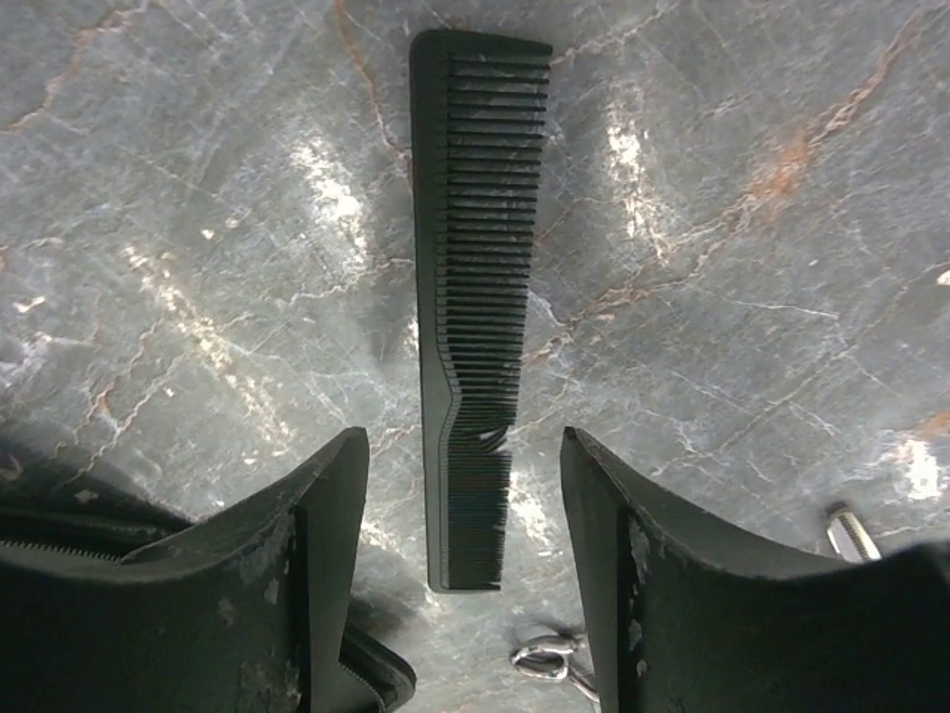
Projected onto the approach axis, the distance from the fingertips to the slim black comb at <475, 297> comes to three centimetres.
